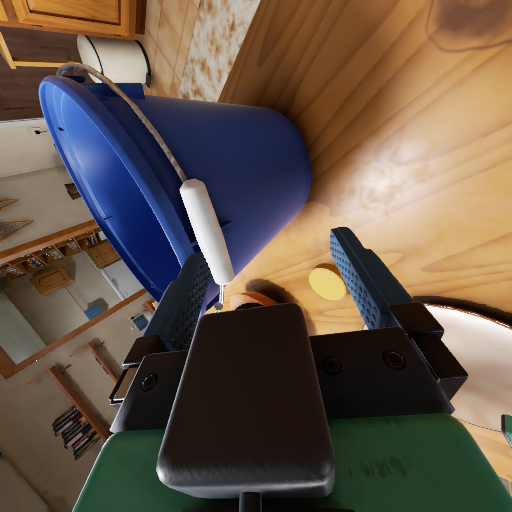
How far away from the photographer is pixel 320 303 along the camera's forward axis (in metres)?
0.474

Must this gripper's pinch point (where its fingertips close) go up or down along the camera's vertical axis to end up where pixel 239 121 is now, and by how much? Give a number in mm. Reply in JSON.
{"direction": "up", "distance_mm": 150}

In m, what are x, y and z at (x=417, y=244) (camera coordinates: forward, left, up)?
(0.283, -0.222, 0.016)

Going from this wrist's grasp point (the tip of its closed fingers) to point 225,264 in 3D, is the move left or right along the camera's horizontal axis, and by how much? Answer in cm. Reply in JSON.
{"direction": "left", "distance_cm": 3.2}

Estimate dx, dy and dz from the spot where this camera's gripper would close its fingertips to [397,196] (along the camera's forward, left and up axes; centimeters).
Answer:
(14.3, -17.9, 7.6)

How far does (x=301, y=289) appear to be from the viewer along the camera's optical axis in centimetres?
49.4

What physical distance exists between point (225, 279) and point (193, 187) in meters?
0.077

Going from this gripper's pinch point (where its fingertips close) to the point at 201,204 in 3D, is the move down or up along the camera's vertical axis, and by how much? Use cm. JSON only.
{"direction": "up", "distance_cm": 3.4}

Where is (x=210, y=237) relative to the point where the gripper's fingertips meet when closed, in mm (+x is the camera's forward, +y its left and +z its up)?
(27, 41, 12)

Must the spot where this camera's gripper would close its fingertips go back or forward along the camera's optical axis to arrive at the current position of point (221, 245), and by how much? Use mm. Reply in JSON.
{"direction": "forward", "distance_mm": 34}

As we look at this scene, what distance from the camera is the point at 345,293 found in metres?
0.387

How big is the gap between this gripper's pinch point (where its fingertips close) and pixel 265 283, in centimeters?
46.5

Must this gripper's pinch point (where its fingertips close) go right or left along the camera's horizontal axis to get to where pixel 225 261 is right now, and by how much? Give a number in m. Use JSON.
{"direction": "left", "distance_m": 0.031}

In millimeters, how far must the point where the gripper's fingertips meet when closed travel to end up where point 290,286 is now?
404

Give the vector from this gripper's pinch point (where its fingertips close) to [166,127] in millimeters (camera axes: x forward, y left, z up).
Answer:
(41, 80, 103)

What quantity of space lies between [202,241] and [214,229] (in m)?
0.013

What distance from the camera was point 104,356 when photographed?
7.878 feet

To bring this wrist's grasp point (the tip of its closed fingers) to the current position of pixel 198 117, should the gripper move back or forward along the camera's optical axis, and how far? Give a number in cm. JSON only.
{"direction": "forward", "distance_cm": 7.0}

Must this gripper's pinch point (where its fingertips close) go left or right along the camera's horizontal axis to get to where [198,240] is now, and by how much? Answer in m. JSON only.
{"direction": "left", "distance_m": 0.051}
